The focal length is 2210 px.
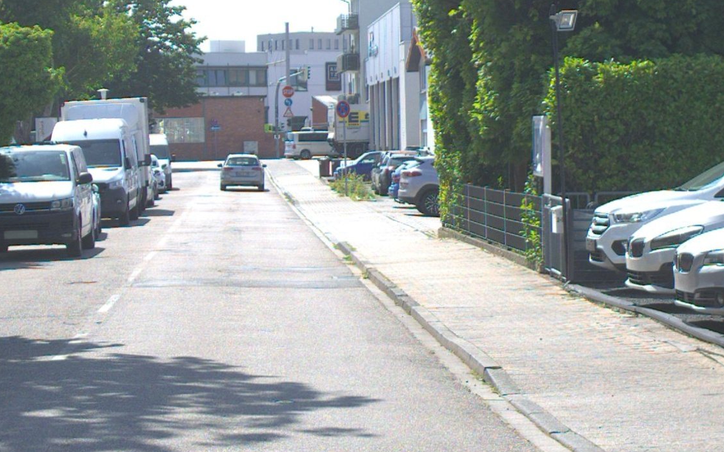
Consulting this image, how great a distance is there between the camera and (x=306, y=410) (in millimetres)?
14621

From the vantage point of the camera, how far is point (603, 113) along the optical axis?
28846 millimetres

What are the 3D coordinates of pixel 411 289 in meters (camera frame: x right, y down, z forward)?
(0.60, 0.77, 27.10)

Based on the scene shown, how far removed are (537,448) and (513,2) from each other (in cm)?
1999

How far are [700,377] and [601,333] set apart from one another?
3.75 m

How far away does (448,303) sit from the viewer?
24554mm

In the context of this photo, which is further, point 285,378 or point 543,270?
point 543,270

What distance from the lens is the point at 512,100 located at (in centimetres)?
3282

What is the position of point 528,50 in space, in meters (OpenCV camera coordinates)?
(2.36, -2.47, 31.45)

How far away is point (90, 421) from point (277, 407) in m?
1.53

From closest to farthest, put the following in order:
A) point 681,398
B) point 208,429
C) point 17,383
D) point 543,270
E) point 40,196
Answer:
point 208,429 < point 681,398 < point 17,383 < point 543,270 < point 40,196

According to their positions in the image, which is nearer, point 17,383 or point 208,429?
point 208,429

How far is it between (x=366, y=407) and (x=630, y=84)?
48.4 ft

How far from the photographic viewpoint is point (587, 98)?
94.6 ft

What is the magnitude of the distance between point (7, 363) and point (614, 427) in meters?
6.25

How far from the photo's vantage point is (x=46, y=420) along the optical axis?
13.9m

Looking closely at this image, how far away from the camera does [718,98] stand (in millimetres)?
28929

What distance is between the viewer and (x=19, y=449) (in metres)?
12.5

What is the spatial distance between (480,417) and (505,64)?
1999 centimetres

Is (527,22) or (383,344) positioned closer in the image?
(383,344)

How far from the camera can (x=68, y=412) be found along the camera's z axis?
1435cm

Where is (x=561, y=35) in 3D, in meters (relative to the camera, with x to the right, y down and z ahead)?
(2.86, -2.72, 31.85)

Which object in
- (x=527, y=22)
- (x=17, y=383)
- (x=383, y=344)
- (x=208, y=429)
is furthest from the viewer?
(x=527, y=22)
